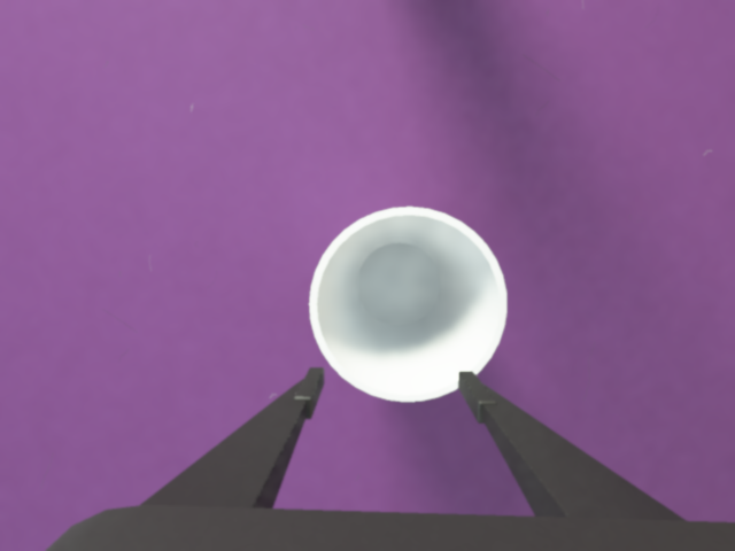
What distance separates the cup located at <408, 303> from the spot at pixel <511, 476>? No need to be exact. Spell it out. one hundred thirty-eight millimetres
how far is the spot at pixel <179, 309> from the spot at pixel <157, 240> in real life
No need to be exact. Spell it out. forty-seven millimetres
How much distance separates the camera from the spot at pixel <659, 396>? No need to be exact. Spell it out. two hundred fifty millimetres
